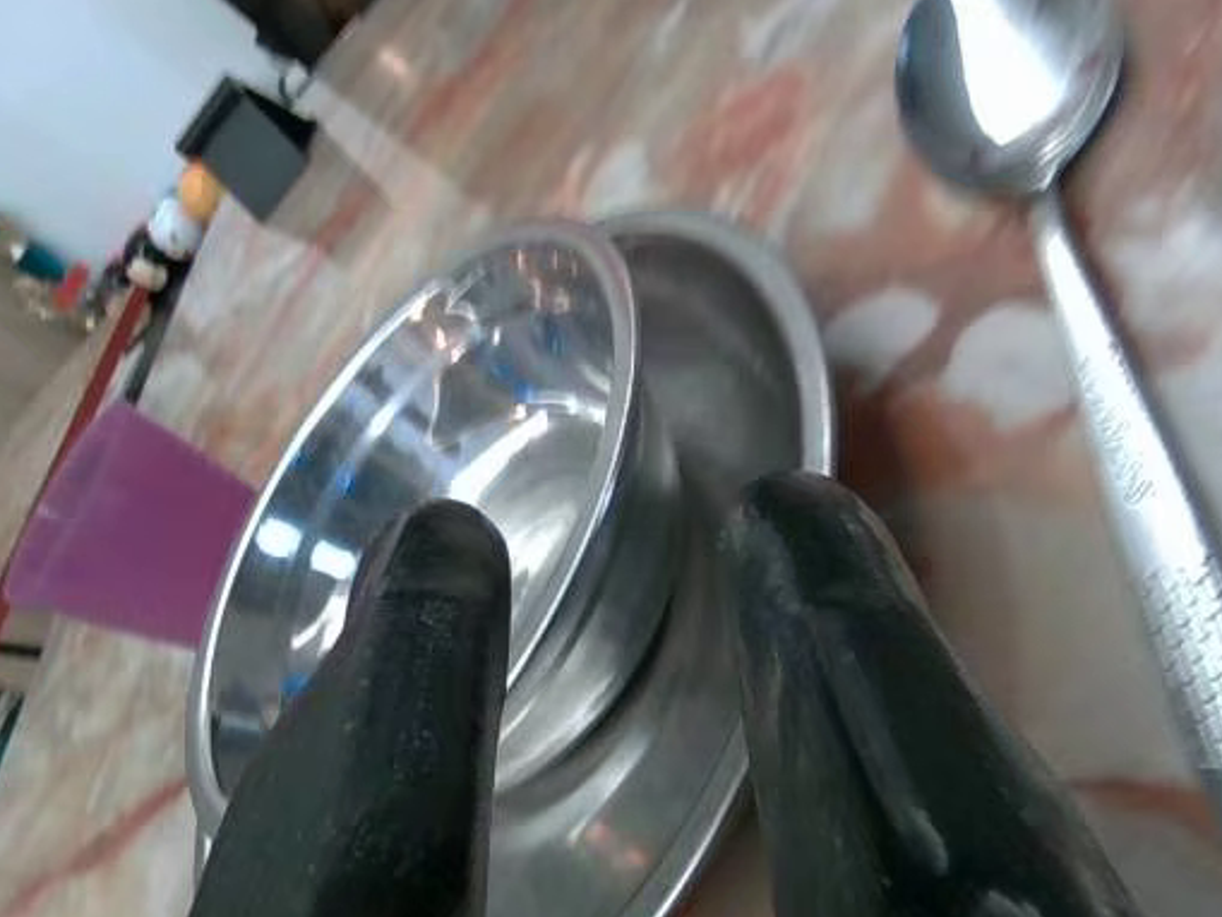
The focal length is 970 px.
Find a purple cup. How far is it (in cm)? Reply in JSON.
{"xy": [116, 534], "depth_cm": 28.7}
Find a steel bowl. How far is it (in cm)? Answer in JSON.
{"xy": [442, 481], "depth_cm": 24.9}
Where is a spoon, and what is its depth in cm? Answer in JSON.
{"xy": [1088, 315], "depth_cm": 15.4}
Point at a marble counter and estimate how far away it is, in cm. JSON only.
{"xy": [788, 46], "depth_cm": 27.3}
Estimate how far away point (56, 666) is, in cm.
53.6
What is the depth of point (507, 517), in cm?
23.3
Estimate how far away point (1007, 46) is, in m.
0.18
